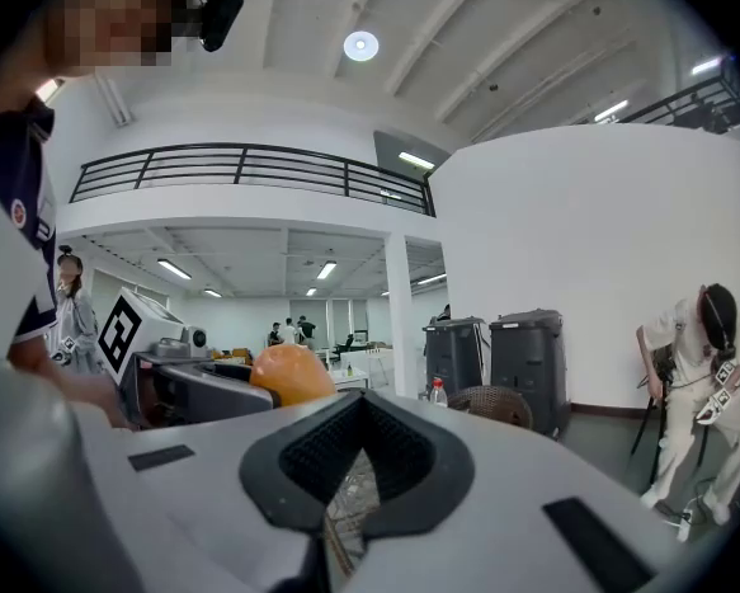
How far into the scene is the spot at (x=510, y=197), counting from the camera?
around 1.74 m

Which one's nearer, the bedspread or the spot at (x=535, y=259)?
I can't find the bedspread in this picture.

